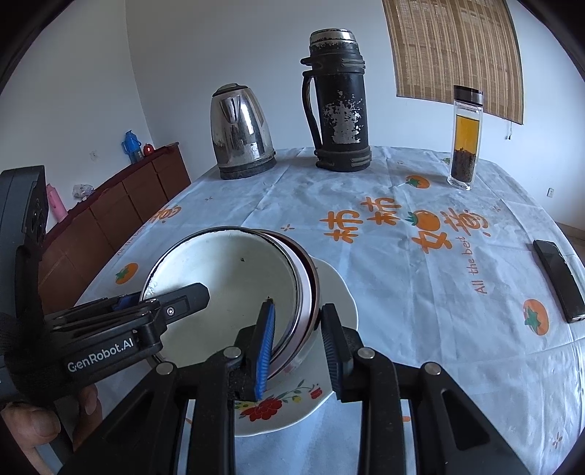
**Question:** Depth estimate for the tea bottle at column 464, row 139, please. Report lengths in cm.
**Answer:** 30.5 centimeters

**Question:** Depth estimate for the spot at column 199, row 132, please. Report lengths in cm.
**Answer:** 184.8 centimeters

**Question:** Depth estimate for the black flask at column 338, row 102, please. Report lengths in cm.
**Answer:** 37.1 centimeters

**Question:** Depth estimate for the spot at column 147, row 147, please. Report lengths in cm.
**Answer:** 179.0 centimeters

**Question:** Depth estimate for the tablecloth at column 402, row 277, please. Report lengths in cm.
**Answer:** 22.8 centimeters

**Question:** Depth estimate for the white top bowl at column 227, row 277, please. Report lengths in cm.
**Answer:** 17.4 centimeters

